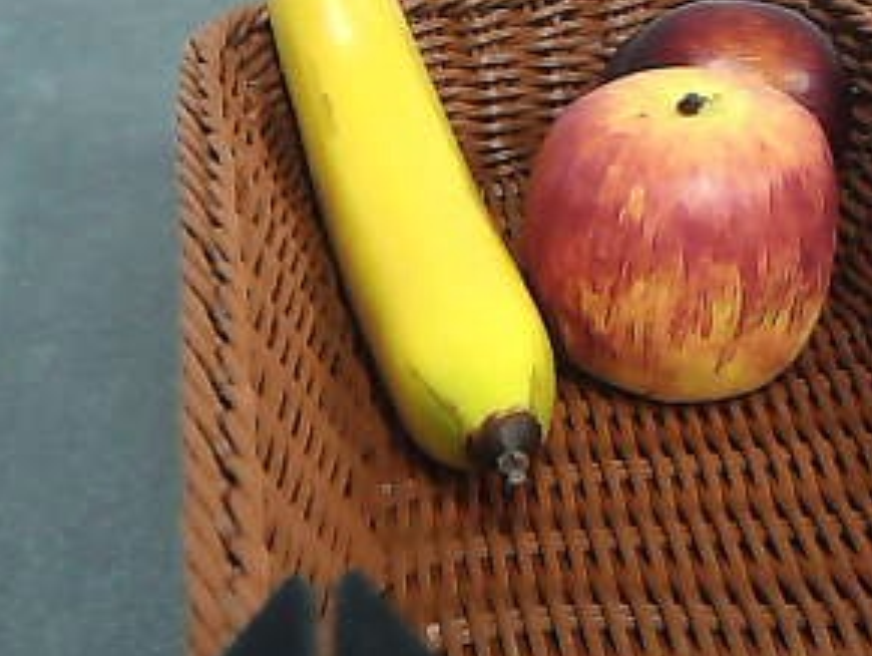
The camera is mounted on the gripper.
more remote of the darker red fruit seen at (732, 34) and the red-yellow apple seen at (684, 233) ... the darker red fruit
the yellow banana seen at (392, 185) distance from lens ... 32.3 cm
